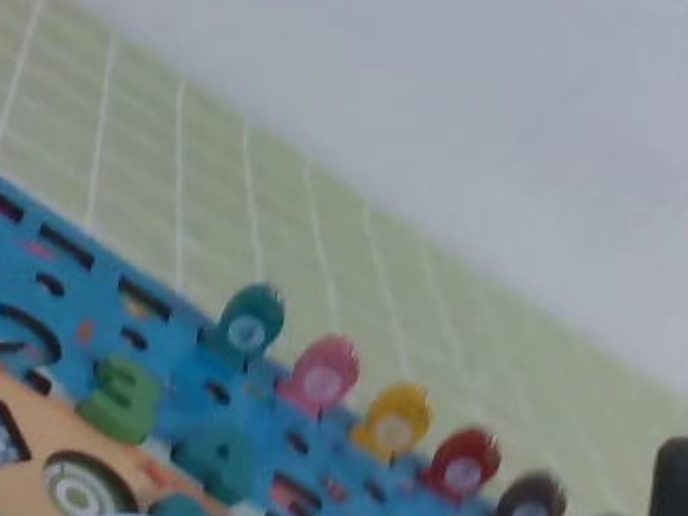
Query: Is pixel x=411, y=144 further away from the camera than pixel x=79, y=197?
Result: yes
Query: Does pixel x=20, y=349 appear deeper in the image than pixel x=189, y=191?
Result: no
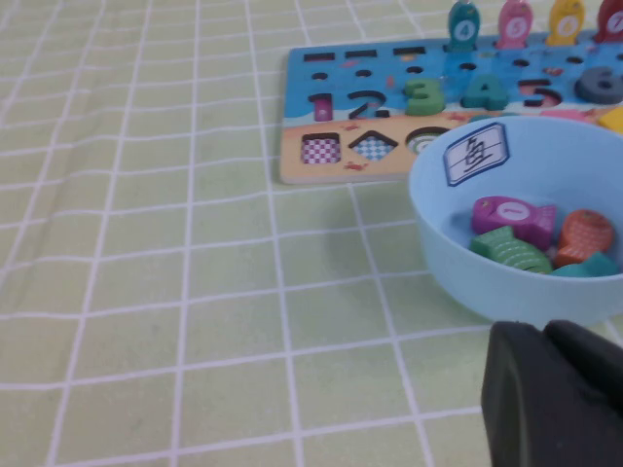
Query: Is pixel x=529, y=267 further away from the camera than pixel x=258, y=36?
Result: no
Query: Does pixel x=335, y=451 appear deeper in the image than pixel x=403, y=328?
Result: no
